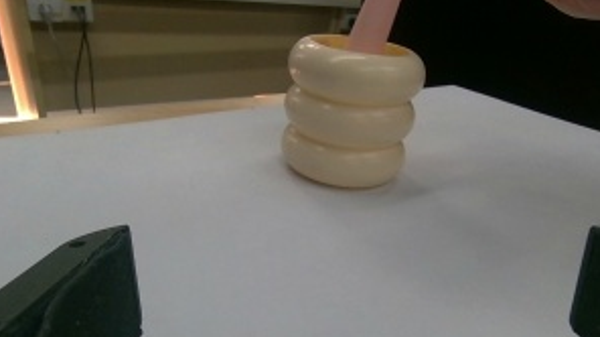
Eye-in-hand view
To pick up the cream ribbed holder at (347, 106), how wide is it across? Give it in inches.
4 in
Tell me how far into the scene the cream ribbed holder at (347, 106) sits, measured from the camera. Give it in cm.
31 cm
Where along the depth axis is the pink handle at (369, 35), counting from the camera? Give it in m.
0.33 m
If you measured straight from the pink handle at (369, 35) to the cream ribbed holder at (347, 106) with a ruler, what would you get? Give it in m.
0.07 m
